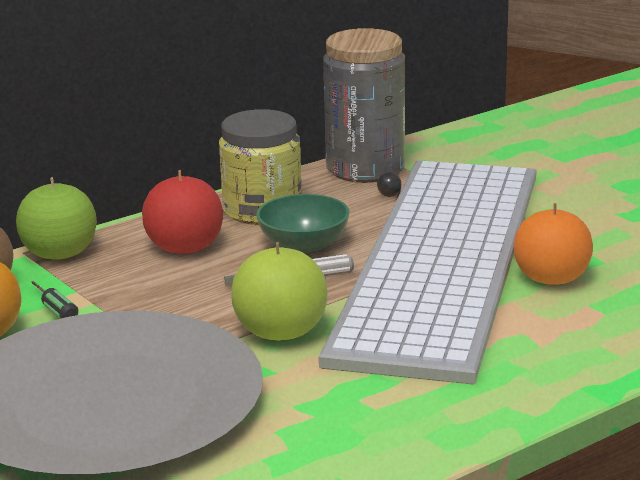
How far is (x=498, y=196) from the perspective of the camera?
4.884ft

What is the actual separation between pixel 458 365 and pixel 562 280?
0.599 feet

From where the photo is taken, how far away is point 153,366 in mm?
1218

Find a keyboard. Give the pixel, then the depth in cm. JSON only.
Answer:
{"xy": [434, 275], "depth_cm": 133.1}

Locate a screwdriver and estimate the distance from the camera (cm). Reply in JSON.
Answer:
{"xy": [57, 302], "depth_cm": 130.0}

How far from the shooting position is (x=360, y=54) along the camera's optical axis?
1.51 m

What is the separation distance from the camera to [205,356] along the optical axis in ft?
4.00

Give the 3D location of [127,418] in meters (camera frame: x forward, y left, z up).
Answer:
(1.146, 0.150, -0.139)

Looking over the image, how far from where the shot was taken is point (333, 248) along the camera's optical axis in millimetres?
1425

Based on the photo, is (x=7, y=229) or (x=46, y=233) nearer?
(x=46, y=233)

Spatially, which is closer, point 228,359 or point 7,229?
point 228,359

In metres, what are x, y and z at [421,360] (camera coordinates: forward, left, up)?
(1.198, -0.083, -0.098)

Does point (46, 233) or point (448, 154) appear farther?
point (448, 154)

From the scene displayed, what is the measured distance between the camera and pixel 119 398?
3.850 feet

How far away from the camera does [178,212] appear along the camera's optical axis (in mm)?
1379

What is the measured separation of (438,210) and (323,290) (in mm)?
257

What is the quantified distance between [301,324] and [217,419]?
141 mm

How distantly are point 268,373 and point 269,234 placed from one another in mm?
218

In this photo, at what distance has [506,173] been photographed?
154.4 centimetres
